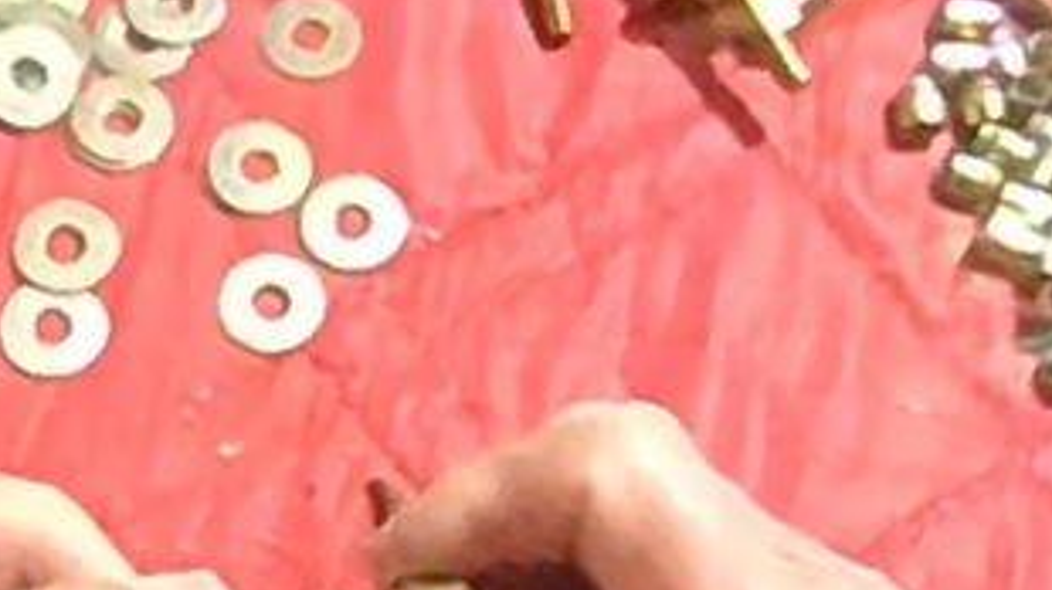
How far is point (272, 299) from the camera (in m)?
0.428
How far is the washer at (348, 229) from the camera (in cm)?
44.0
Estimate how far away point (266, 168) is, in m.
0.443
